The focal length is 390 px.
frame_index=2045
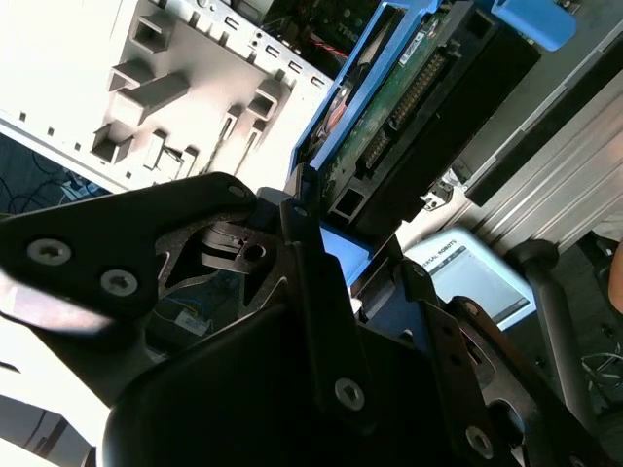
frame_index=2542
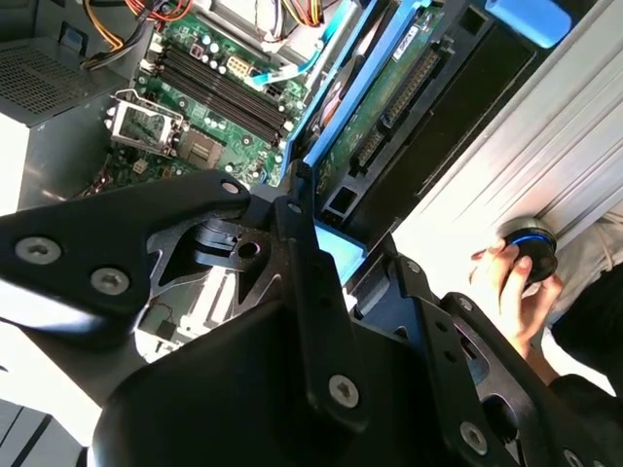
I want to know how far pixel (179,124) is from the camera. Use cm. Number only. 40.3
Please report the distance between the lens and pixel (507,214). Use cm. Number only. 45.1
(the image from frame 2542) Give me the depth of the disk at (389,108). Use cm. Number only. 11.6
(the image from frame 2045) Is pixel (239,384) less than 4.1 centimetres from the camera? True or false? false
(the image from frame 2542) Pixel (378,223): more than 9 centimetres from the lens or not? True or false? true
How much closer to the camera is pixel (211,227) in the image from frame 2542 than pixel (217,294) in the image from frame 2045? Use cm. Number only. 165.5
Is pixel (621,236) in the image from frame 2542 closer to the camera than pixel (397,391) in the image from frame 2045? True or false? false
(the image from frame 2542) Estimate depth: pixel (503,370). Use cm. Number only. 10.0
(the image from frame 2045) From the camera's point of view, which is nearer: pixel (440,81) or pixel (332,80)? pixel (440,81)
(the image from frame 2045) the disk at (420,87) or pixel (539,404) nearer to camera pixel (539,404)
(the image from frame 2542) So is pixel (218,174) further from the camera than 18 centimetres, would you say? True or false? false
